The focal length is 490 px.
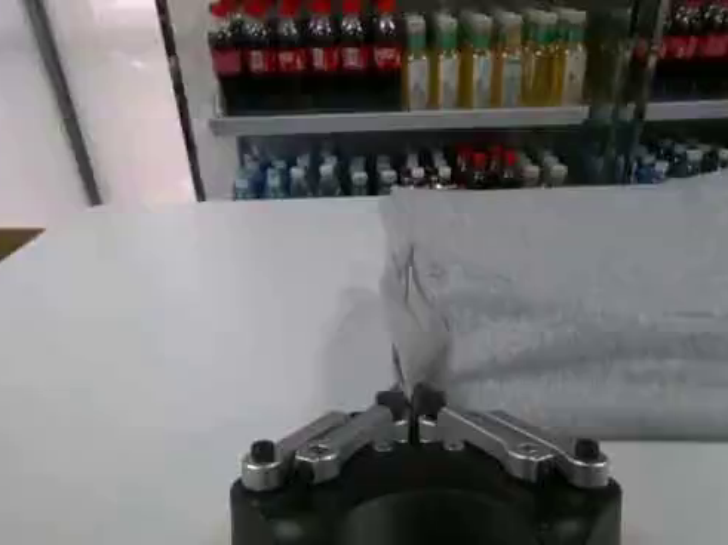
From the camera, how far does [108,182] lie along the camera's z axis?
1874mm

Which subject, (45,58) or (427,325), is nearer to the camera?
(427,325)

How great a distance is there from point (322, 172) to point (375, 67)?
10.71 inches

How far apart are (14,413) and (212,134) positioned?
1017 millimetres

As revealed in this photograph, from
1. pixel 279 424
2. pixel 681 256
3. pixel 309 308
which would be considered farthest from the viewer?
pixel 681 256

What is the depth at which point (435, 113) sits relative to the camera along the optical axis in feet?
3.702

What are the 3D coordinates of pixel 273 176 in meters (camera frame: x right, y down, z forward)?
(-0.226, -0.240, 1.239)

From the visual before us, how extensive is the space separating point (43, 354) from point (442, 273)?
0.782ft

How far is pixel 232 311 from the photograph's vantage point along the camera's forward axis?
300 millimetres

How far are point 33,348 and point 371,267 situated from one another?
0.675 ft

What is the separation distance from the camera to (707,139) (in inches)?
52.23

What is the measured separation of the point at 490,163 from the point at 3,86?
5.470ft

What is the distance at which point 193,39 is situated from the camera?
42.12 inches

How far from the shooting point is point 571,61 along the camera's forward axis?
110.5 cm

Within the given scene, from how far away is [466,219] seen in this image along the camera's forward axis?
0.407m

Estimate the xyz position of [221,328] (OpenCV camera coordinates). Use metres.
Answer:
(-0.082, 0.032, 0.286)

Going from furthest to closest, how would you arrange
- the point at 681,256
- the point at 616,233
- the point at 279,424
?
the point at 616,233
the point at 681,256
the point at 279,424

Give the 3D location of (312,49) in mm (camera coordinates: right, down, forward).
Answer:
(-114, -494, 1091)

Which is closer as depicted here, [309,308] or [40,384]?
[40,384]

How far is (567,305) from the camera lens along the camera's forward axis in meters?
0.286

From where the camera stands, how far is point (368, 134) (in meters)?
1.372

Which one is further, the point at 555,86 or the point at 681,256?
the point at 555,86

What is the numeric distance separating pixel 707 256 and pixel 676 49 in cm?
103.9
